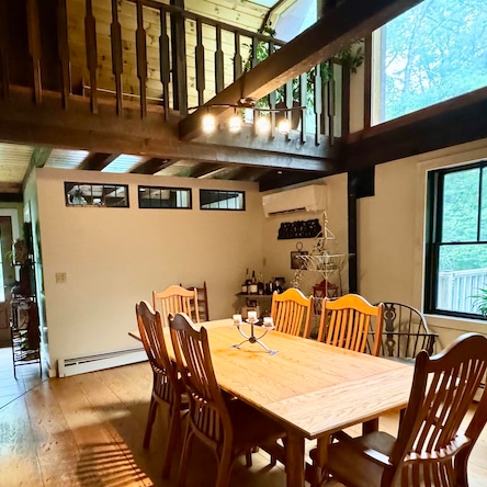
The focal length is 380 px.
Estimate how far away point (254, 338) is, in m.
2.587
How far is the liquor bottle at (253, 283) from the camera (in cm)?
508.6
